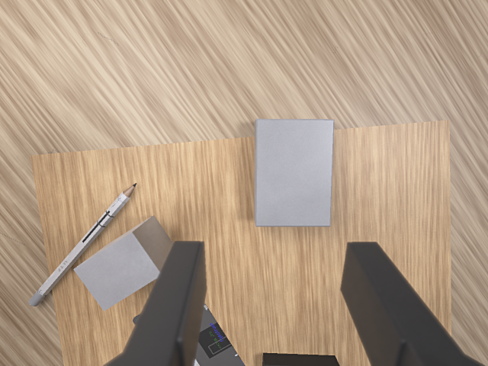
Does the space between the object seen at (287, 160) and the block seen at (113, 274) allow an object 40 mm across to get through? yes
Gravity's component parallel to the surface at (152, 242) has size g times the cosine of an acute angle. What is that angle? 0 degrees
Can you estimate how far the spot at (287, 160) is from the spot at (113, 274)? 126 mm
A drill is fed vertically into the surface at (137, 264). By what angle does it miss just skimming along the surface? 90 degrees
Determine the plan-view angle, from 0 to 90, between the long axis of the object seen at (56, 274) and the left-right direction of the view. 48 degrees
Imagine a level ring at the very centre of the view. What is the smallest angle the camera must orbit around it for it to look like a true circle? 7 degrees
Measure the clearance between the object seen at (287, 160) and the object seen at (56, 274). 83 mm
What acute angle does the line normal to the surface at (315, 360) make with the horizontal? 0 degrees
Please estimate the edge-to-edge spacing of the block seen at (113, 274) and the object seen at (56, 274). 9 mm
